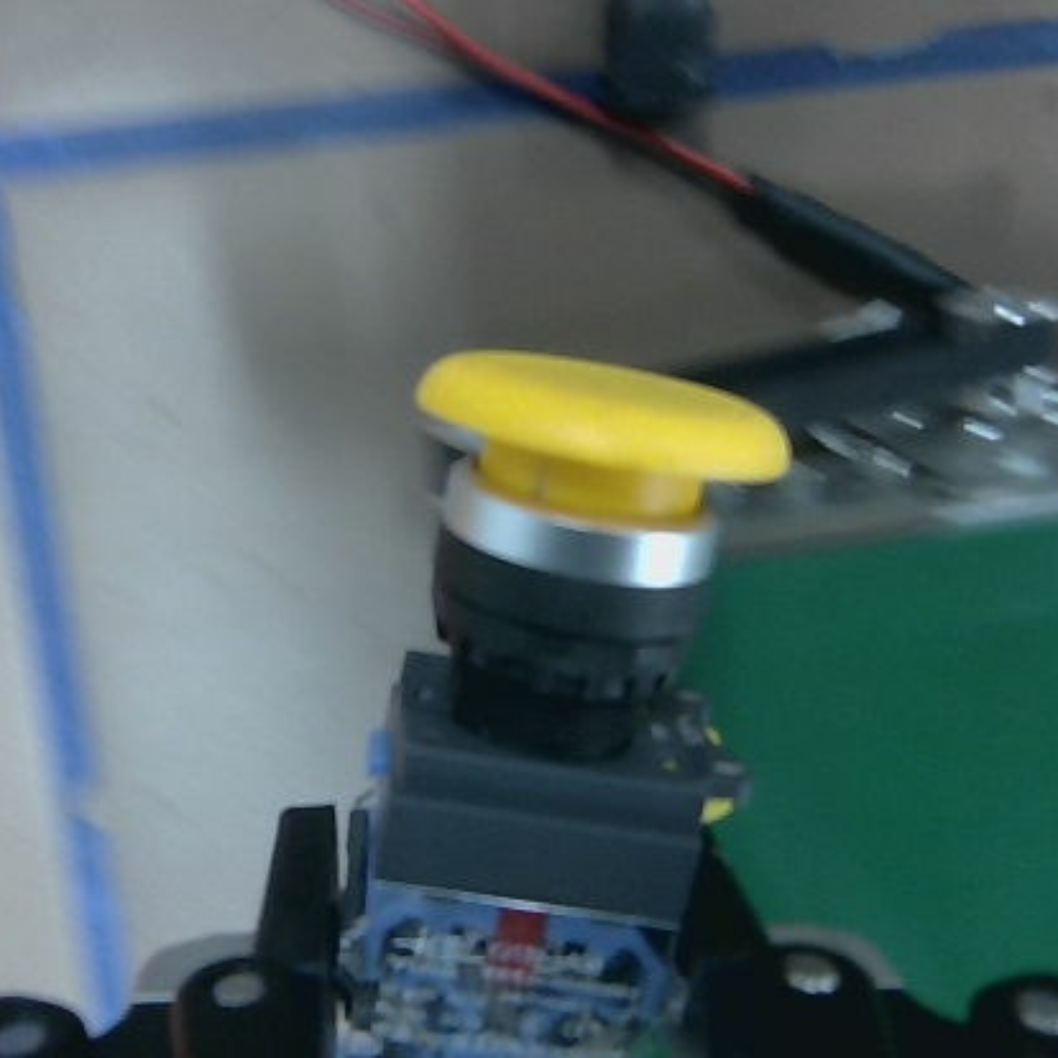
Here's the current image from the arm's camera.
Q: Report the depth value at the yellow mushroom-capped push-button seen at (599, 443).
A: The range from the camera to the yellow mushroom-capped push-button seen at (599, 443) is 12.4 centimetres.
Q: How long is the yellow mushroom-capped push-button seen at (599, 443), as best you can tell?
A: Tip to tip, the yellow mushroom-capped push-button seen at (599, 443) measures about 4.0 centimetres.
